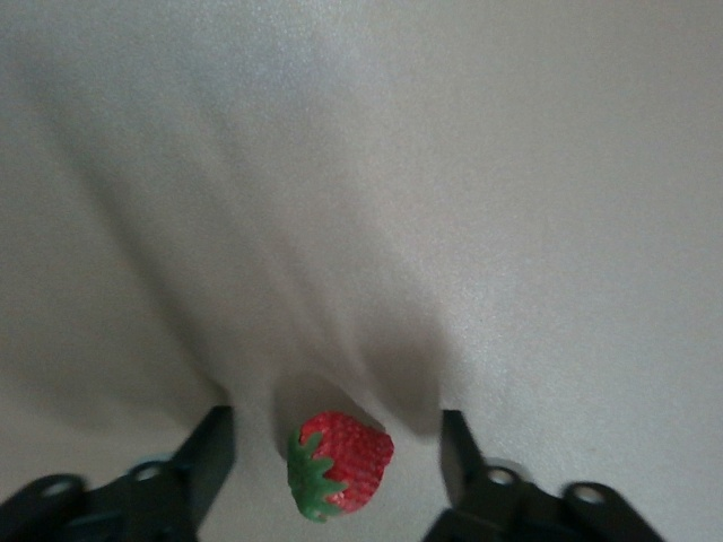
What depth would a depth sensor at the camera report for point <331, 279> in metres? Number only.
0.146
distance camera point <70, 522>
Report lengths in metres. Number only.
0.099
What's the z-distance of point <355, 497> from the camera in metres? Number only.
0.136
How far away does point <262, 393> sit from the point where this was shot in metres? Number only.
0.150
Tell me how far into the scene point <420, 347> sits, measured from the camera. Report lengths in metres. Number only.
0.152
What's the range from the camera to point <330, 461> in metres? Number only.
0.134
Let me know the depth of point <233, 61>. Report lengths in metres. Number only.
0.135
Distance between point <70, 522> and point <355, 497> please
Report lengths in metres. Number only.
0.075
